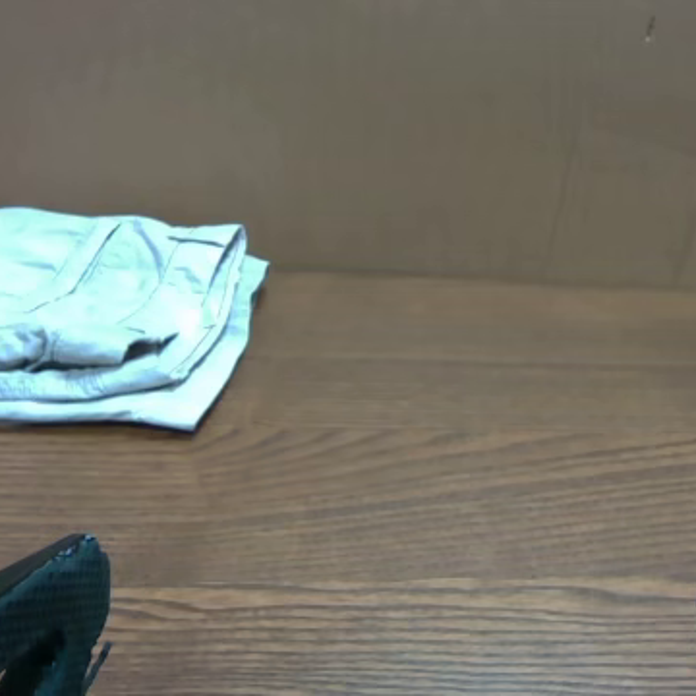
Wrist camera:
### The off-white cloth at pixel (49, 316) is on the left or the right of the end effector?
a) left
b) right
a) left

### Estimate depth: the off-white cloth.
a) 16.4 inches
b) 71.2 inches
c) 7.9 inches
d) 34.1 inches
a) 16.4 inches

